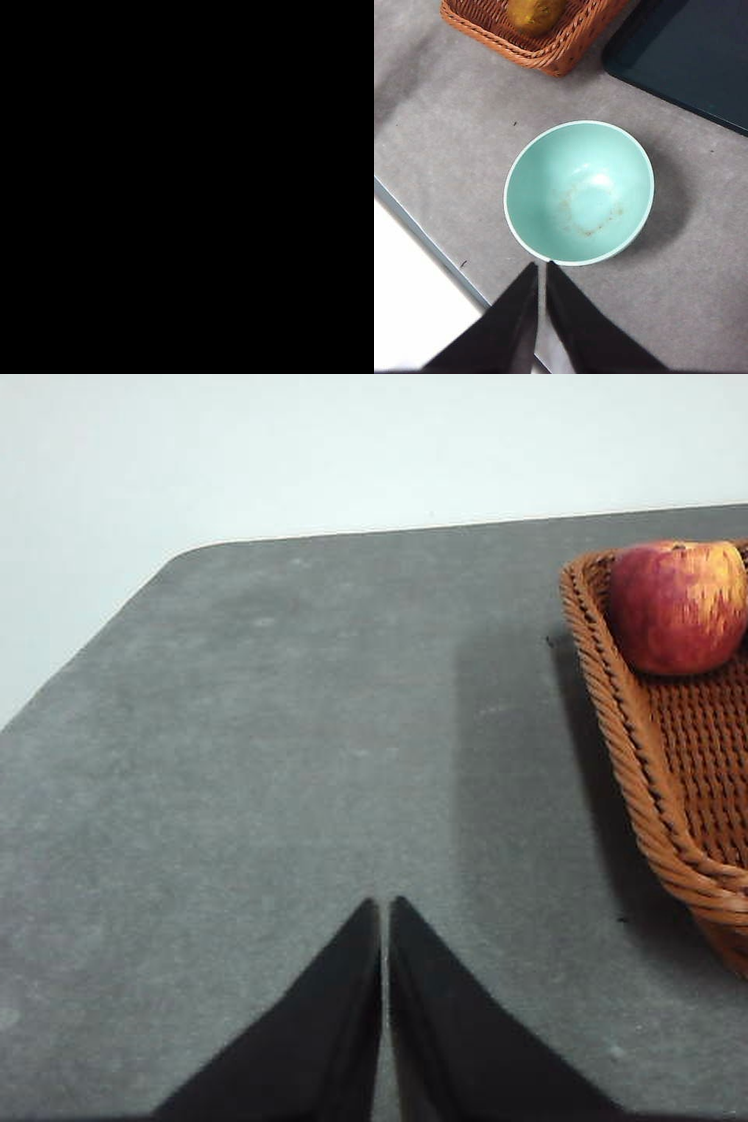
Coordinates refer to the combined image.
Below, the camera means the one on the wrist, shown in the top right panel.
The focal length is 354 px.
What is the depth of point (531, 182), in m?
0.32
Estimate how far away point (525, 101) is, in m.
0.40
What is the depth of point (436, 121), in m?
0.43
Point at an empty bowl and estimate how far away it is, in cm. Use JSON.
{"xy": [579, 192], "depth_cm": 33.2}
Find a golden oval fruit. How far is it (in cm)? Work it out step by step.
Position in the image: (534, 13)
Edges: (507, 18), (559, 18)
Size in the image = 559 - 507 = 52 px
Actual size ~ 5.8 cm
Distance = focal length * actual size / size in the image = 354 * 5.8 / 52 = 39.5 cm
